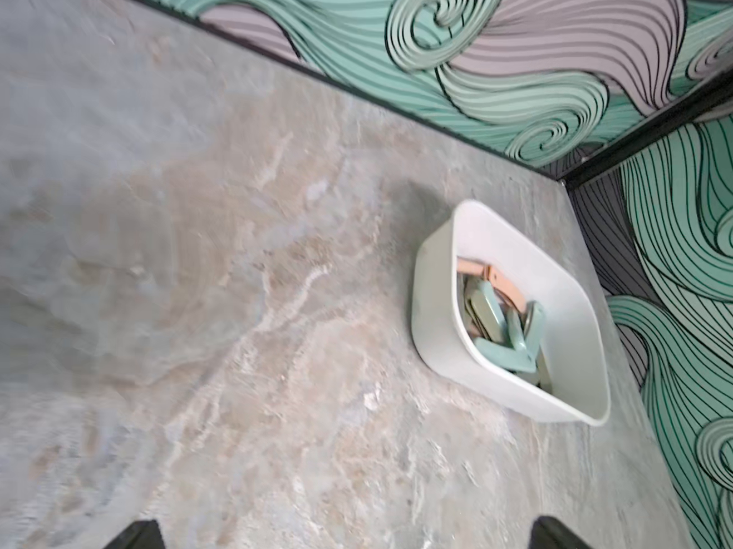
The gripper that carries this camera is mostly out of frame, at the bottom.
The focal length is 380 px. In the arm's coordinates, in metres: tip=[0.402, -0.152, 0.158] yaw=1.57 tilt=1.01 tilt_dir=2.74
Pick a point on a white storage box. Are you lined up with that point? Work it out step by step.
White storage box: pixel (476, 236)
Spot straight below the gripper: (200, 516)
Gap right in the picture: about 0.242 m
Gap up in the picture: about 0.250 m
Picture right, in the arm's axes = (cos(yaw), sin(yaw)) = (cos(1.57), sin(1.57)) = (0.001, 1.000)
Picture up, in the arm's axes = (-sin(yaw), cos(yaw)) = (-1.000, 0.001)
Move = gap right * picture right + gap up * picture up = 0.242 * (0.001, 1.000) + 0.250 * (-1.000, 0.001) = (-0.250, 0.242) m
Target = tip + move = (0.402, -0.152) + (-0.250, 0.242) = (0.152, 0.090) m
Distance to move = sqrt((-0.250)^2 + 0.242^2) = 0.348 m
Lined up (within 0.02 m)? 0.348 >= 0.02, so no
